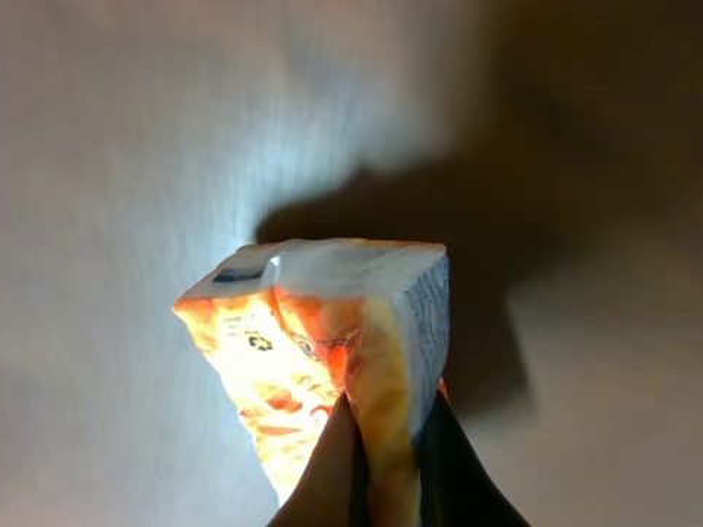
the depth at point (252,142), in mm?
about 105 mm
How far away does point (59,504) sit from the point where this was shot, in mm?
about 177 mm
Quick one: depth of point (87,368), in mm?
about 145 mm
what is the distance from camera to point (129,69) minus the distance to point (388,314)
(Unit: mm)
about 33 mm
